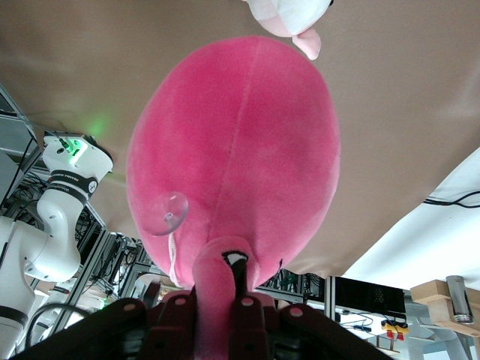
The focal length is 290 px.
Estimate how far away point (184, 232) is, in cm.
15.5
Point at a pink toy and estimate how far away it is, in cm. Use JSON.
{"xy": [235, 133], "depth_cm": 16.2}
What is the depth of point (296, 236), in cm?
17.1
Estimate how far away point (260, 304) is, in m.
0.118
